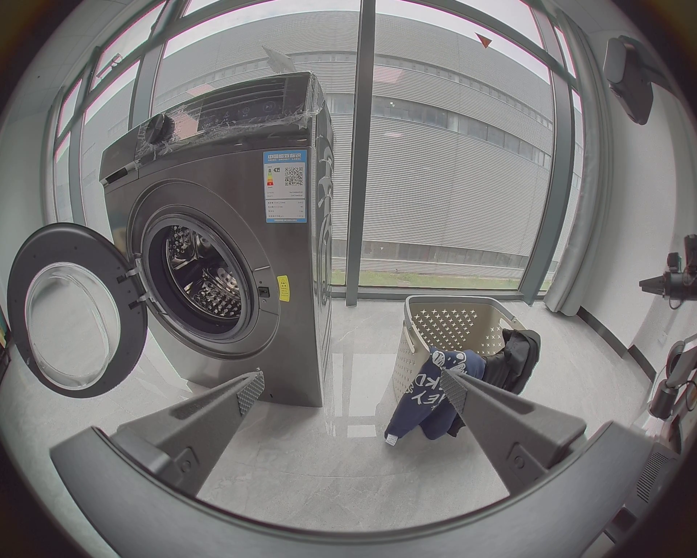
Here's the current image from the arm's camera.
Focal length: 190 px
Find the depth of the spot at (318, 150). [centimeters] 27cm
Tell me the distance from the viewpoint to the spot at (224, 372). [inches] 19in
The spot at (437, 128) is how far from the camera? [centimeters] 81cm
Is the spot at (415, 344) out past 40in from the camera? no
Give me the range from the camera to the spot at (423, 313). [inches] 24in
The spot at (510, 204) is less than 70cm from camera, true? no
